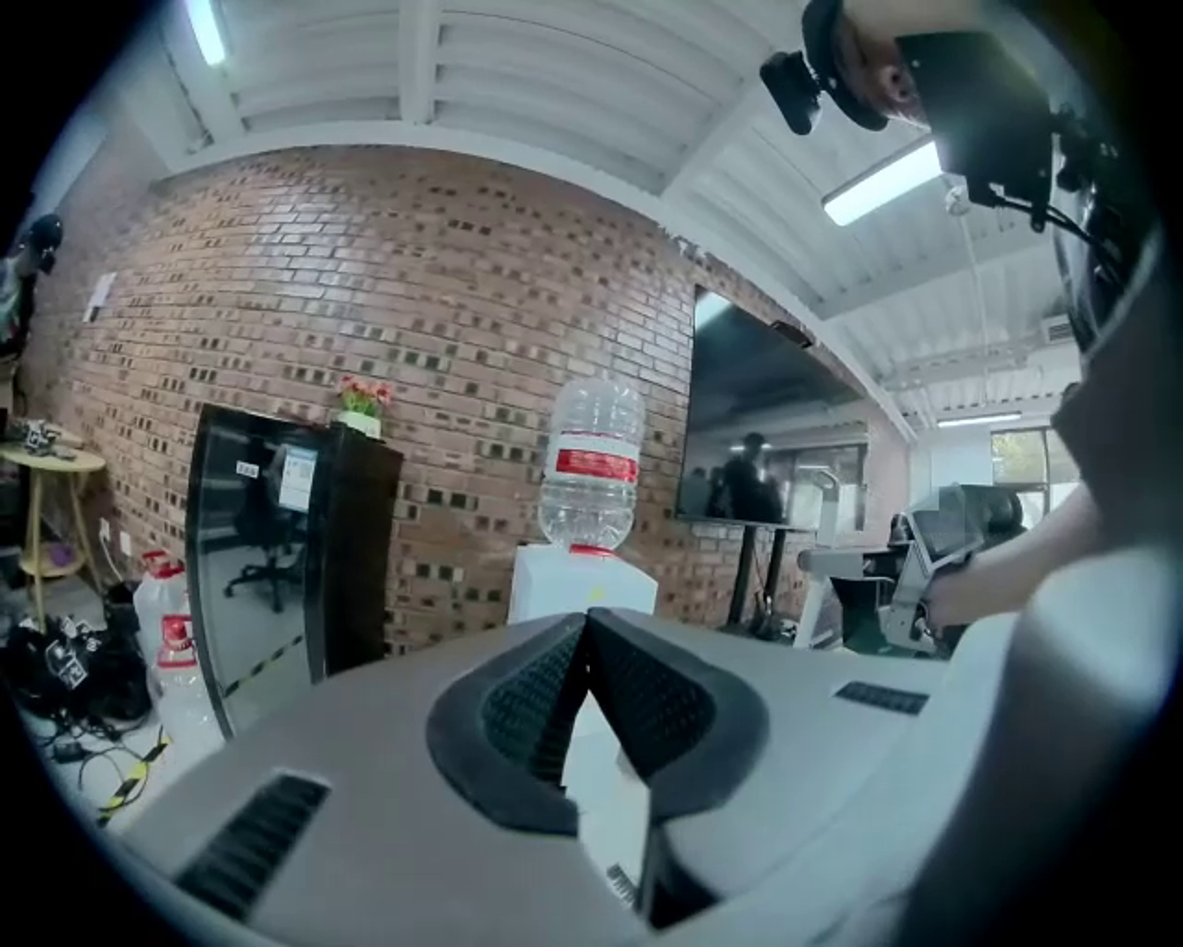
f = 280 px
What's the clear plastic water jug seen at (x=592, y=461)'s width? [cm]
It's about 23.5 cm across.
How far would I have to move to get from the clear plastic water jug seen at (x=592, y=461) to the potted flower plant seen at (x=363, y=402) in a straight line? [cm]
It's about 70.3 cm.
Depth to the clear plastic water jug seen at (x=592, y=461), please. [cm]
That's 66.1 cm.
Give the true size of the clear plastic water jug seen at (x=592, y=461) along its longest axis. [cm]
Around 42.4 cm long.
